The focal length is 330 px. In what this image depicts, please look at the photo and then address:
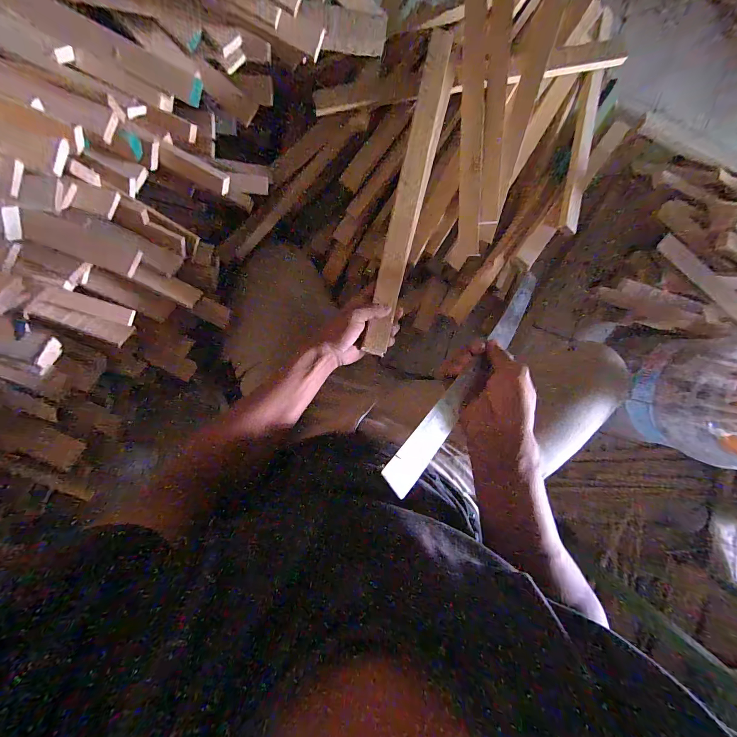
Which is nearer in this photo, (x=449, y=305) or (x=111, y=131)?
(x=111, y=131)

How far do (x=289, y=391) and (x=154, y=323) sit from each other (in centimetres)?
22.2

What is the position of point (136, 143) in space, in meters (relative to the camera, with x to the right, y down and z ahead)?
(-0.292, -0.283, 0.412)

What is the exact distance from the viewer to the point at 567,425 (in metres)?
0.563

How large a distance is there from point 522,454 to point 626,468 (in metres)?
0.821

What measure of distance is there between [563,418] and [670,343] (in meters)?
0.276

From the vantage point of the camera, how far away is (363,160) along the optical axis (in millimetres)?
587

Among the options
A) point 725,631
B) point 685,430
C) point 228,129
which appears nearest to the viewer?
point 228,129

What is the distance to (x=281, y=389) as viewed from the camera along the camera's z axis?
43.5 centimetres

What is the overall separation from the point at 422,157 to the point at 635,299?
1.777ft

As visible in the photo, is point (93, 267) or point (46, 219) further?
point (93, 267)

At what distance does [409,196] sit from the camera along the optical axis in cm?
49.0

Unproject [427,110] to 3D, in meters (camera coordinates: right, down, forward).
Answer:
(0.090, -0.391, 0.496)

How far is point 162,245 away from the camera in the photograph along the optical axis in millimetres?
445

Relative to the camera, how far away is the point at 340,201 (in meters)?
0.613

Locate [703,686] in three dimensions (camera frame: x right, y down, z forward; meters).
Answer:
(0.577, 0.547, 0.563)

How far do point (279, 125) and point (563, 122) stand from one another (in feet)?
1.862

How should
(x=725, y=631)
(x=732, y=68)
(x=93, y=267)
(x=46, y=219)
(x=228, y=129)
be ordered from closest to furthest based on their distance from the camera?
1. (x=46, y=219)
2. (x=93, y=267)
3. (x=228, y=129)
4. (x=725, y=631)
5. (x=732, y=68)

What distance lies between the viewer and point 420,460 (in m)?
0.278

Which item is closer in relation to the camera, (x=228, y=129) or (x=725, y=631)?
(x=228, y=129)

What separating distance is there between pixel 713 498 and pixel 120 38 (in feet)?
5.107

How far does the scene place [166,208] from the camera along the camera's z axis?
18.83 inches

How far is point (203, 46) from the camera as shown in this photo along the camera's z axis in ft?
1.488
